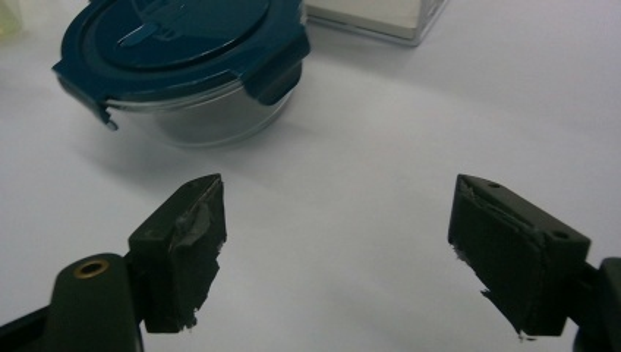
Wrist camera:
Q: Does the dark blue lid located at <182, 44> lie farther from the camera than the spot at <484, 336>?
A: Yep.
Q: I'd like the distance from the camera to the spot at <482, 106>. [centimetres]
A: Roughly 21.8 cm.
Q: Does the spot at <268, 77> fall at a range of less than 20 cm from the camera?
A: Yep.
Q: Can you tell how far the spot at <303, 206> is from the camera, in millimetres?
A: Roughly 190 mm.
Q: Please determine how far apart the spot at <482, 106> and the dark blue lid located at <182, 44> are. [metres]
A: Roughly 0.196 m.
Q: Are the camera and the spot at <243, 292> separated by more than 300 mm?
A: Nope.
